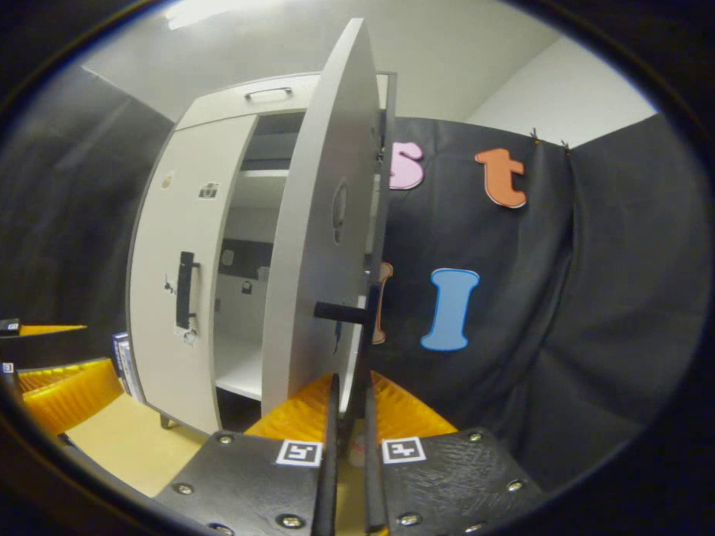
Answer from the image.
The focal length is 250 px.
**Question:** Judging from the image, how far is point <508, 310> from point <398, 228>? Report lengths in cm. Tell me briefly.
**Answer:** Around 49.4 cm, point to point.

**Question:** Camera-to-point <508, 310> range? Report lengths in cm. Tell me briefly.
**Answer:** It's about 71.2 cm away.

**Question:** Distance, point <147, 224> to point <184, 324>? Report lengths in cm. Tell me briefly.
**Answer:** It comes to 26.4 cm.

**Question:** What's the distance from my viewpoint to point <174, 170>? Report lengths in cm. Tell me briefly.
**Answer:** Roughly 37.4 cm.

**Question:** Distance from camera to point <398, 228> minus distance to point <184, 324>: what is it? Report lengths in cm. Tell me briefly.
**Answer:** Around 45.9 cm, I think.

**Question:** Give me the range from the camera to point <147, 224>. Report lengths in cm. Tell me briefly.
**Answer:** 36.9 cm, roughly.

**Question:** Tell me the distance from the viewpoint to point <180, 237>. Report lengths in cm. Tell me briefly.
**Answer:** About 36.4 cm.

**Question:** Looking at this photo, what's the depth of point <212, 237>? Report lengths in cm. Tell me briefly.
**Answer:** Its depth is about 36.0 cm.

